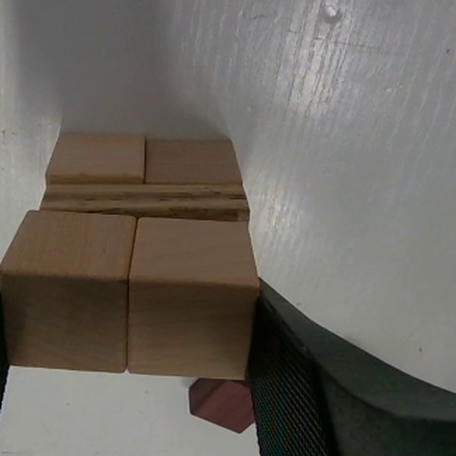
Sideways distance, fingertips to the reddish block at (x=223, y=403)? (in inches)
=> right: 1.5 inches
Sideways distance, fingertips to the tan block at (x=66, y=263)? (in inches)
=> left: 0.6 inches
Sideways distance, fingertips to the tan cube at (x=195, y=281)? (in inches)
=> right: 0.7 inches
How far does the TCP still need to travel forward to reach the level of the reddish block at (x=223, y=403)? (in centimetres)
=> approx. 1.1 centimetres
